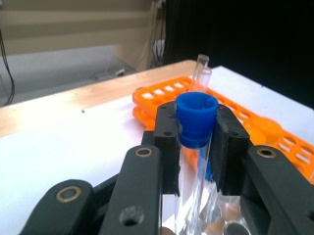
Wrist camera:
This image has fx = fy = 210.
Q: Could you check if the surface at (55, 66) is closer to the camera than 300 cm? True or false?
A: True.
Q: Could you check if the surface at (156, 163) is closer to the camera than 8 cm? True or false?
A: True.
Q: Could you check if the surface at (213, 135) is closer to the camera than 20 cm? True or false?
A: True.
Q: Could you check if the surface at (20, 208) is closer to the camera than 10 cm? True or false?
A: False.
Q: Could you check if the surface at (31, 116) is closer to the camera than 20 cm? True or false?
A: False.
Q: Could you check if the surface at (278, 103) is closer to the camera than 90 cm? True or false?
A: True.
